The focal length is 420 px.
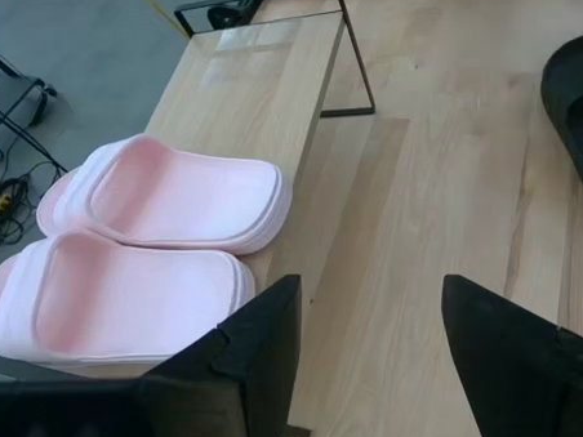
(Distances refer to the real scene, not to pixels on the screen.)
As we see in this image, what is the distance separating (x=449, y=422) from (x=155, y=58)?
2506 mm

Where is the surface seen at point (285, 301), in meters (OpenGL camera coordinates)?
(-0.001, -0.017, -0.088)

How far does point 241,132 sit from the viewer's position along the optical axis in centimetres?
41.1

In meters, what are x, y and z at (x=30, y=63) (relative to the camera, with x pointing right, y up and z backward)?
(-1.718, 1.026, -2.971)

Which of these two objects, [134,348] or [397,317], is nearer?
[134,348]

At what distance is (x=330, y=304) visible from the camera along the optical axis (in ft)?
1.449

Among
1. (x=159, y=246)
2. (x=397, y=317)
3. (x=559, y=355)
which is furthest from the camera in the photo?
(x=397, y=317)

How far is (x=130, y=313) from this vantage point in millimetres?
315

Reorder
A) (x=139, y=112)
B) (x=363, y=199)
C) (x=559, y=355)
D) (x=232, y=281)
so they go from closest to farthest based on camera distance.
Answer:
(x=559, y=355), (x=232, y=281), (x=363, y=199), (x=139, y=112)

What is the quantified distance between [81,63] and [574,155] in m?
2.930

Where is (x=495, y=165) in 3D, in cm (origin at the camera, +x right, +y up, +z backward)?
(22.8, 5.9, -44.3)

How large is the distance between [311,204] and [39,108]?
2.580 meters

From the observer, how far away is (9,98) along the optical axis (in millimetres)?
2523

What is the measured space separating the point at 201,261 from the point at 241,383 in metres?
0.262

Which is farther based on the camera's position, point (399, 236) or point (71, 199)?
point (399, 236)

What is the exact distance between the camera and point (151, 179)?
0.373 metres

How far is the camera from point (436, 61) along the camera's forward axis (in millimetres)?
555

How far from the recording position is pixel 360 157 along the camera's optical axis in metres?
0.523

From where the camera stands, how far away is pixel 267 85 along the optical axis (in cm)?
43.2

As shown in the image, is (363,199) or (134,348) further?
(363,199)

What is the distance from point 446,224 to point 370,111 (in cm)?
20.3

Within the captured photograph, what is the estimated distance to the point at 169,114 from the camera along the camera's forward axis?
47.3 centimetres

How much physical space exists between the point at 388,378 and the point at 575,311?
0.179 m
